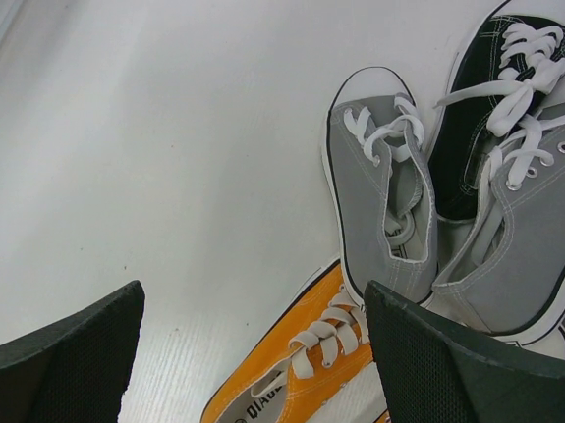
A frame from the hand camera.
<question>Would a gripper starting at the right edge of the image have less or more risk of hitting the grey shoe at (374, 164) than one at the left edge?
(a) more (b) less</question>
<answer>a</answer>
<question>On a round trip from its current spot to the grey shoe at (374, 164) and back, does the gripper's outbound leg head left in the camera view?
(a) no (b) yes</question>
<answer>a</answer>
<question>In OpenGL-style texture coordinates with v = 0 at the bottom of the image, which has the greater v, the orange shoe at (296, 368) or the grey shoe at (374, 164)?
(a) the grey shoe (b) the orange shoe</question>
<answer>a</answer>
